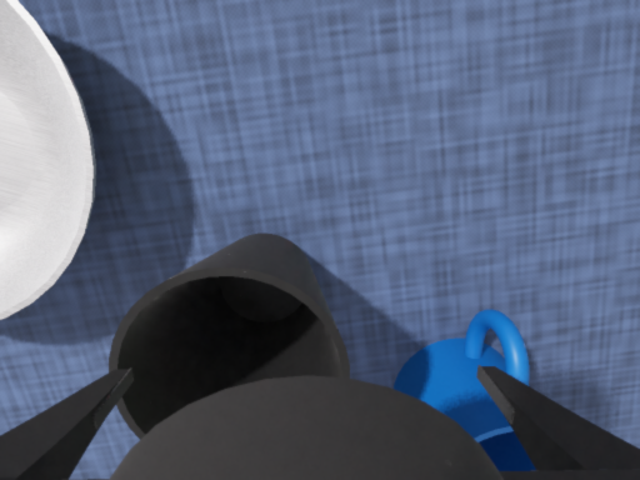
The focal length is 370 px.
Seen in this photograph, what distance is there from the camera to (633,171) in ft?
0.70

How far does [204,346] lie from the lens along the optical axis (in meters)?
0.18

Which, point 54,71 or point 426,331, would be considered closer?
point 54,71

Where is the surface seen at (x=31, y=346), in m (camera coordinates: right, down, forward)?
(-0.179, 0.067, 0.230)

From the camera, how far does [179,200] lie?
8.26 inches

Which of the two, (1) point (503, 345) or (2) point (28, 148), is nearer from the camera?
(1) point (503, 345)

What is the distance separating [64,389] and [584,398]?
34.4 centimetres

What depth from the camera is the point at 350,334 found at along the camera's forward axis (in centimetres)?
23.4

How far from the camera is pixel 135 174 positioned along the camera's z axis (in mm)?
206

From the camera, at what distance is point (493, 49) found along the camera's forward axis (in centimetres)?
19.4

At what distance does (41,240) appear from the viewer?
20.0 cm

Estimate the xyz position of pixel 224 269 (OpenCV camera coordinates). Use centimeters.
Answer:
(-3.0, 0.9, 11.8)

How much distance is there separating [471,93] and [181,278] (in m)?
0.18

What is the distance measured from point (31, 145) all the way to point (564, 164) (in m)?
0.29

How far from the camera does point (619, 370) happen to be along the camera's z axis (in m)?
0.24

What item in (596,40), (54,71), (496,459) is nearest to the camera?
(54,71)

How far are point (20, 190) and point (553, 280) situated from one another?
31.3 centimetres
